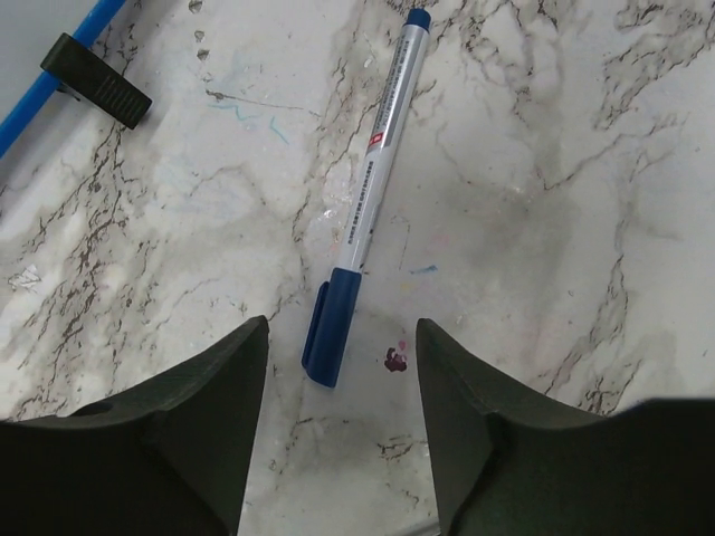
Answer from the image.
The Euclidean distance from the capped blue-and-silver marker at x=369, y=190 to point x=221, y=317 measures 7 cm.
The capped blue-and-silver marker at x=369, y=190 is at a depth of 17 cm.
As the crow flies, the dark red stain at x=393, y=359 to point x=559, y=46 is 14 cm.
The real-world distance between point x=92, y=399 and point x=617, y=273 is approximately 21 cm.
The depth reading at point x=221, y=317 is 16 cm.
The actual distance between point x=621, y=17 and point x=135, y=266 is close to 21 cm.
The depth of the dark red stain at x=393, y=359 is 17 cm.
